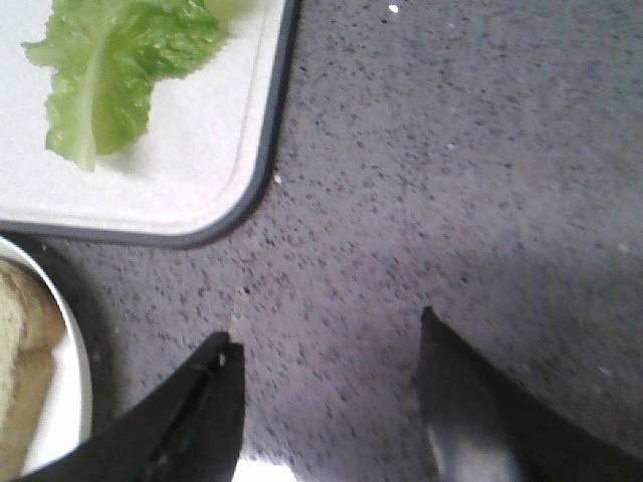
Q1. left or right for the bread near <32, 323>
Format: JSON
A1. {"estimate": "left"}

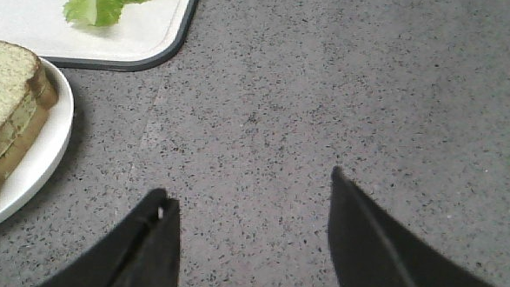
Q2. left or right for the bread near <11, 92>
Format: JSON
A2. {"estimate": "left"}

